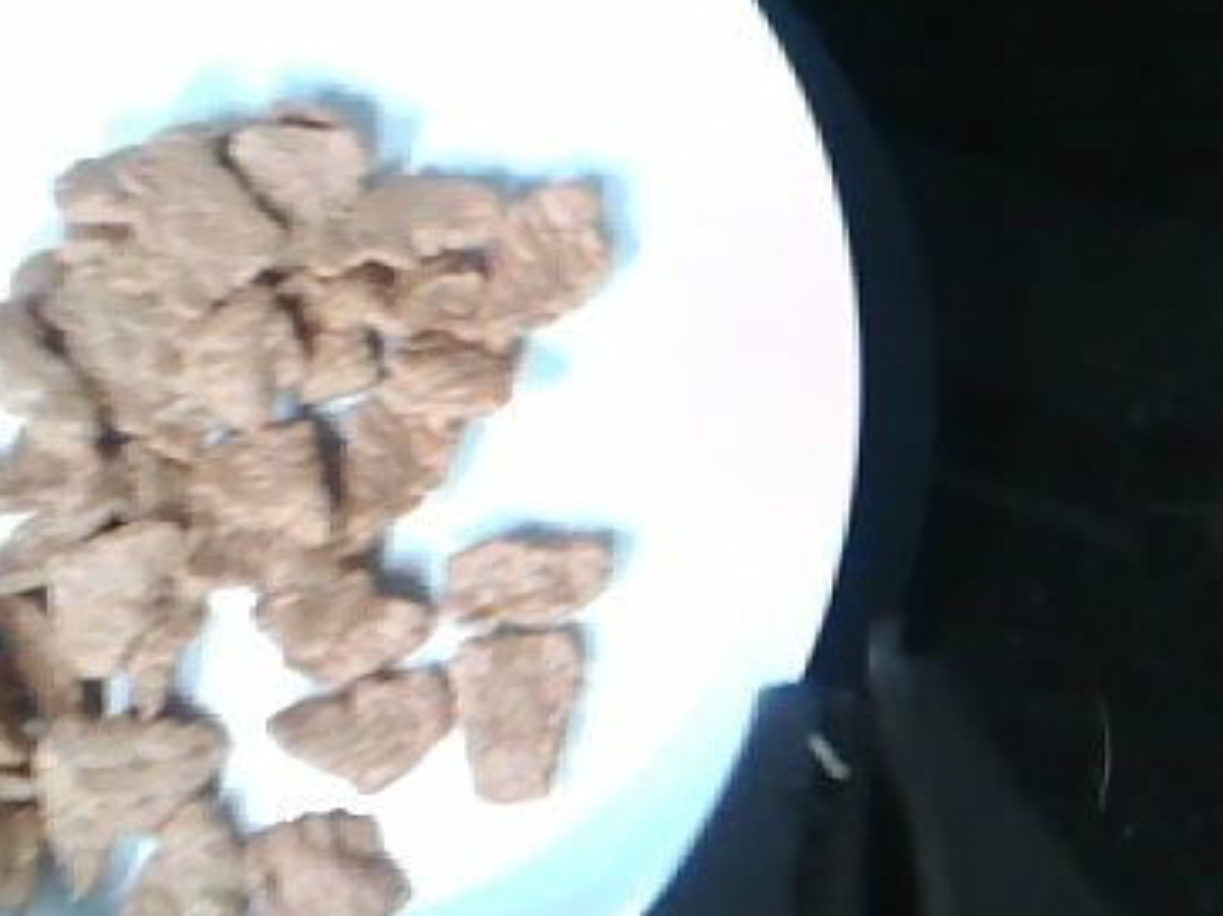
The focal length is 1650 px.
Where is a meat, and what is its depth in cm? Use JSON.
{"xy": [365, 729], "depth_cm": 23.6}
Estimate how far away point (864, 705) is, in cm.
10.8
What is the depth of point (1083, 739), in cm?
21.8
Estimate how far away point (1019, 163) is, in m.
0.23
